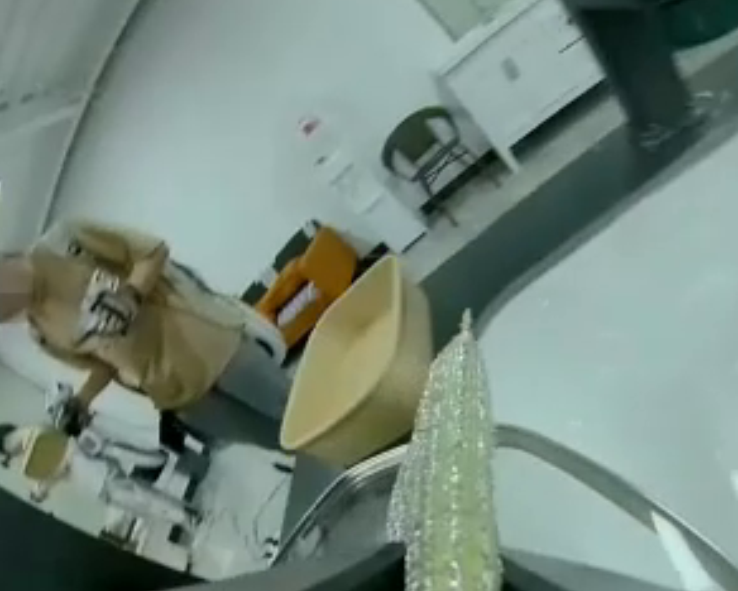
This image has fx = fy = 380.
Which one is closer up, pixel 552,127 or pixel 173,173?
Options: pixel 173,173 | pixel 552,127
pixel 552,127
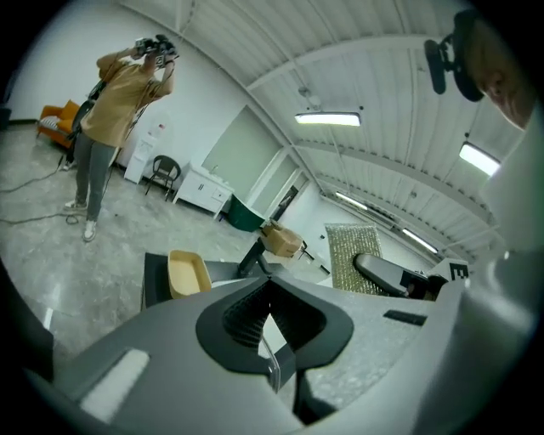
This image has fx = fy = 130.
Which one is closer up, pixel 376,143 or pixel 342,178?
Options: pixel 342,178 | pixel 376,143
pixel 376,143
